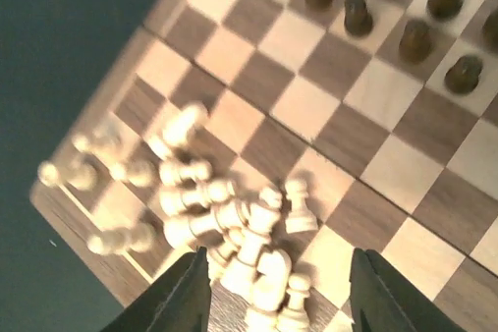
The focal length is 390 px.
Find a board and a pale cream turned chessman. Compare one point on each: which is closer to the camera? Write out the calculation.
Board: pixel (468, 198), depth ~ 18.0 cm
Pale cream turned chessman: pixel (138, 238), depth ~ 21.7 cm
Comparison: 18.0 < 21.7
Closer to the camera: board
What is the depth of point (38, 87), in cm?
31.2
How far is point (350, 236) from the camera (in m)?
0.194
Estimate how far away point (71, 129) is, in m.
0.294
